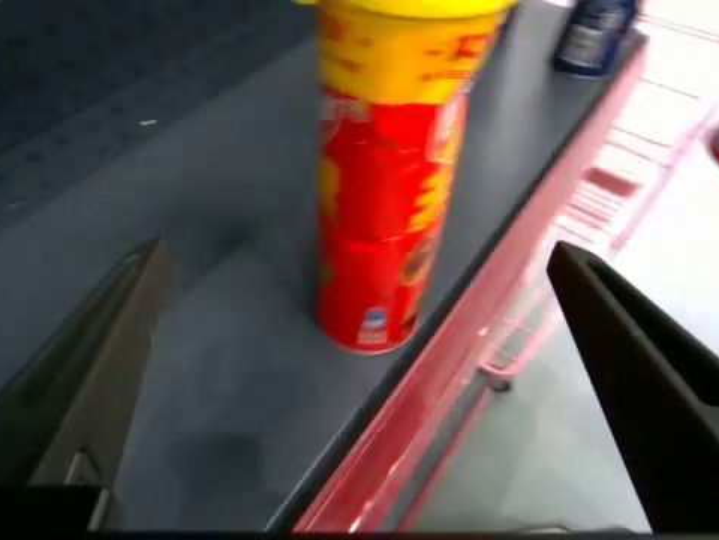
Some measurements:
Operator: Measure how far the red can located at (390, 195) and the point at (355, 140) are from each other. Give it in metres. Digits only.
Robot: 0.029
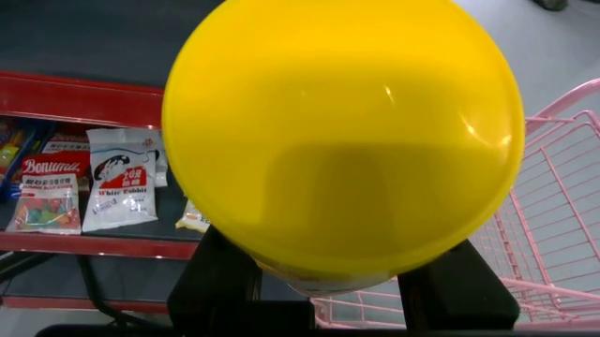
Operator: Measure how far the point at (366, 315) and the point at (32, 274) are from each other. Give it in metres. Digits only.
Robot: 1.048
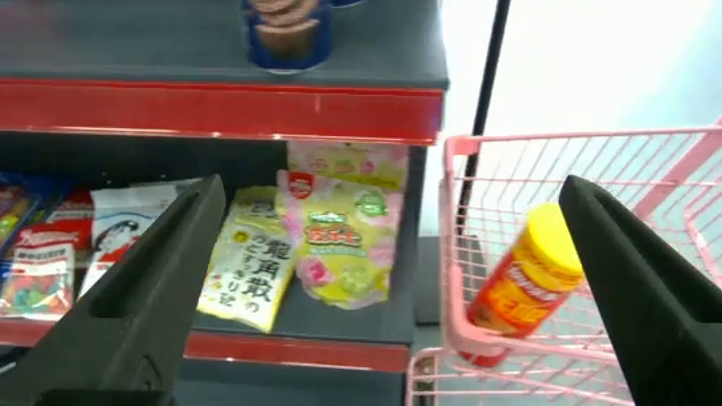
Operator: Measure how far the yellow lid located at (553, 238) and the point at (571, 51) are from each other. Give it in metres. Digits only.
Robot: 2.364
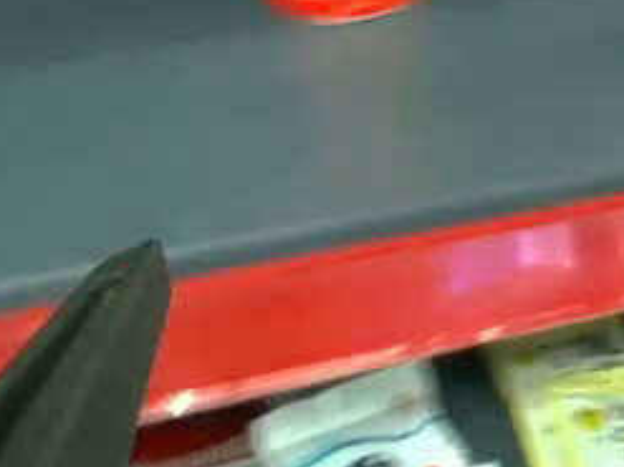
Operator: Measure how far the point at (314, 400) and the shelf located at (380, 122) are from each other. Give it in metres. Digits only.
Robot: 0.384
